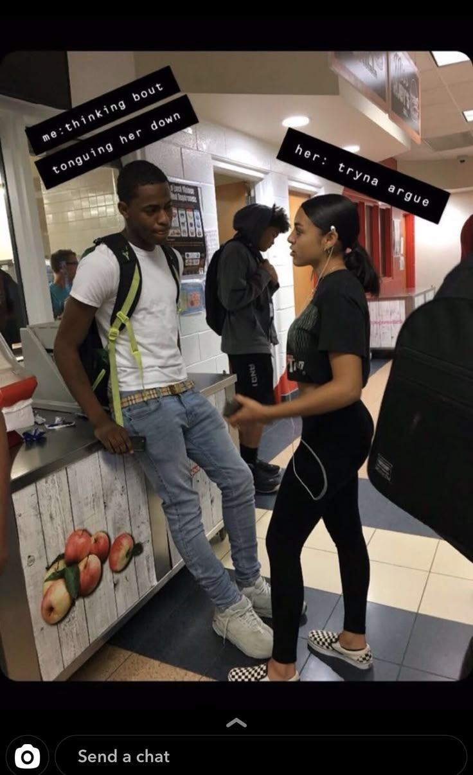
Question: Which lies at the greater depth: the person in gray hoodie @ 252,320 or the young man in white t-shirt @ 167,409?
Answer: The person in gray hoodie.

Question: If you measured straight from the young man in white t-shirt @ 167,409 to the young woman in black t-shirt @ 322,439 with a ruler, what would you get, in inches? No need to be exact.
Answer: 24in.

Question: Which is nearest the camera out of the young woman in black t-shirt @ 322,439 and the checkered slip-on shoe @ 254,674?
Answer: The young woman in black t-shirt.

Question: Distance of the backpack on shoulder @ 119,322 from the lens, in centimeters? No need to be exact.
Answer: 203cm.

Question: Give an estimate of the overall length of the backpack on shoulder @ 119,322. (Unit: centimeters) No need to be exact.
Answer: 56cm.

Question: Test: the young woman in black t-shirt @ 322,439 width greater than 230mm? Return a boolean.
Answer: True

